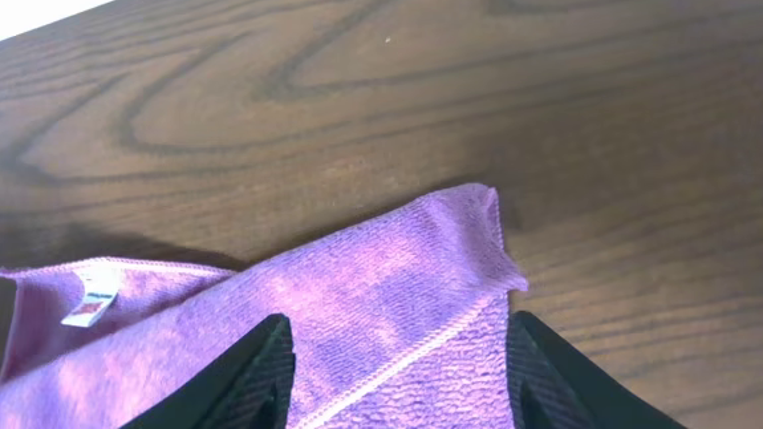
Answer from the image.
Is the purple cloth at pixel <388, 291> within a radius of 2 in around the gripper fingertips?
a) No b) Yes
a)
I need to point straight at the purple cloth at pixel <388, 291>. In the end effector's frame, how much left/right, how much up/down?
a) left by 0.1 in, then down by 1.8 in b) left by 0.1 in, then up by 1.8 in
a)
